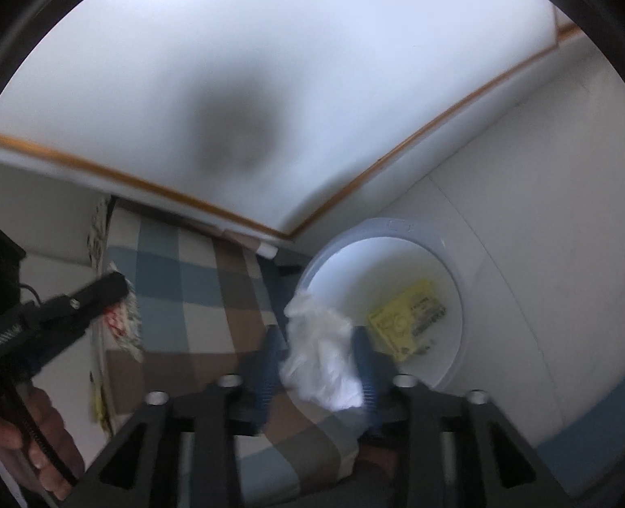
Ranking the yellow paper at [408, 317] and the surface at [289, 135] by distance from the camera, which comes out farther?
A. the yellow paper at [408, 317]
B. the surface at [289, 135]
A.
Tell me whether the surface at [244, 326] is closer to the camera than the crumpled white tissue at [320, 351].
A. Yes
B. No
B.
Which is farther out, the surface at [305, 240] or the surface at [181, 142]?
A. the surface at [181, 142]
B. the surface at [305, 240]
B.
